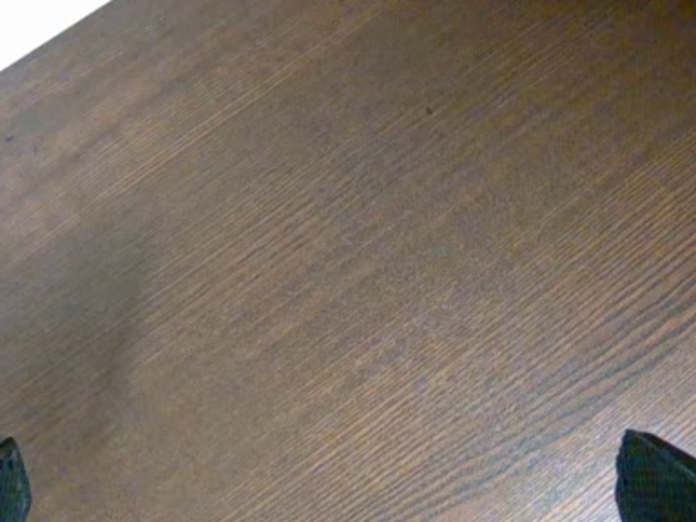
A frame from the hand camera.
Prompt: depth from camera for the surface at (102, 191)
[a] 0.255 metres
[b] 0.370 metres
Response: b

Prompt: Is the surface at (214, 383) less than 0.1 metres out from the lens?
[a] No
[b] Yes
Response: a

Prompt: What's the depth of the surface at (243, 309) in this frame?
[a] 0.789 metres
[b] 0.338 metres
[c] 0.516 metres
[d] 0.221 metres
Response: b

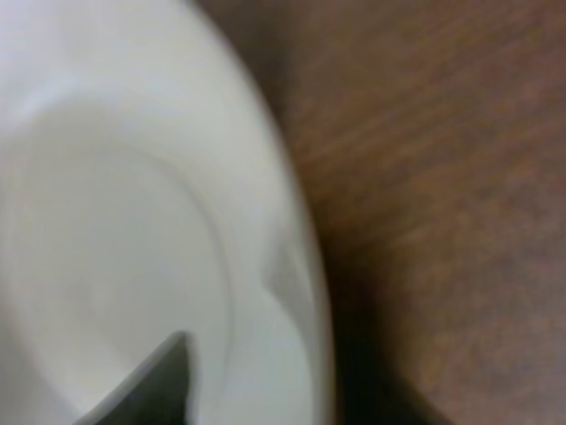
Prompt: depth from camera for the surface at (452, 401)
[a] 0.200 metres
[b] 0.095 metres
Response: b

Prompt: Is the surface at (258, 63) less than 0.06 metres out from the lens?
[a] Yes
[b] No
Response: b

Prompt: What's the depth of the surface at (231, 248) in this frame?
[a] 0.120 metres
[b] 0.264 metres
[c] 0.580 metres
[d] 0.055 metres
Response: a

